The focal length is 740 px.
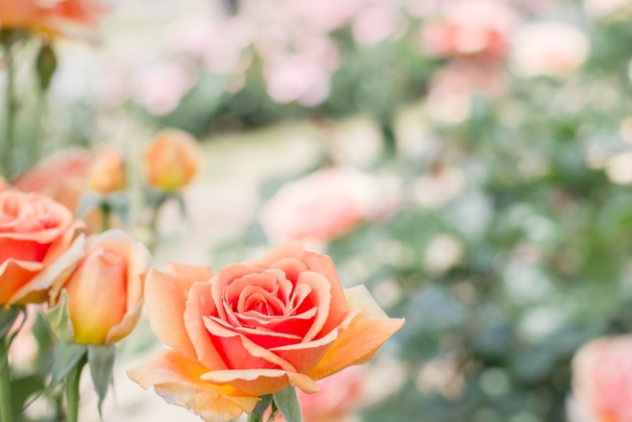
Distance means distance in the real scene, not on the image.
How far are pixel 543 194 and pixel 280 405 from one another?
0.89 m

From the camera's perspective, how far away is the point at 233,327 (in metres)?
0.26

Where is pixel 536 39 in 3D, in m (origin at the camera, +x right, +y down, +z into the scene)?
(0.43, -0.33, 1.47)

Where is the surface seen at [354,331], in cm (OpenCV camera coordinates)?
(1, 5, 29)

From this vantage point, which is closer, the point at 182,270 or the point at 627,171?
the point at 182,270

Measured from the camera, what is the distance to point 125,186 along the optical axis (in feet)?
1.59

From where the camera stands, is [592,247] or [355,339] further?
[592,247]

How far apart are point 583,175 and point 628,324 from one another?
24 cm

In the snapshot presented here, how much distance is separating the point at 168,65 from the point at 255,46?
8.22 ft

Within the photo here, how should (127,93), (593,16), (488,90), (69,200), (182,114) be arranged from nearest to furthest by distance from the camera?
(69,200)
(488,90)
(593,16)
(127,93)
(182,114)

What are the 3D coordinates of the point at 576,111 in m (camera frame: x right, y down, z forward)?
(0.43, -0.16, 1.25)

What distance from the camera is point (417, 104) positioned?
3.93 metres

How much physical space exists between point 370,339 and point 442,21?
1076 mm

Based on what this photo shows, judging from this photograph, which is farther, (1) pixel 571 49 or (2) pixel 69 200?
(1) pixel 571 49

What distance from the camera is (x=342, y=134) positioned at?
13.0 ft

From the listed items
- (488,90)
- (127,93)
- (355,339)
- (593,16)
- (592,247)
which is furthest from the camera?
(127,93)

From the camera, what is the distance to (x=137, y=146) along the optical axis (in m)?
3.42

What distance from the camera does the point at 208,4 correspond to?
9135 millimetres

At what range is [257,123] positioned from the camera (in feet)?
15.6

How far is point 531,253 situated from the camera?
1.20 m

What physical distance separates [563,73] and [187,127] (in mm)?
3370

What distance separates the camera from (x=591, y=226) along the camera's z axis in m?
0.99

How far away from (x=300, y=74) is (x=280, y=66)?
7cm
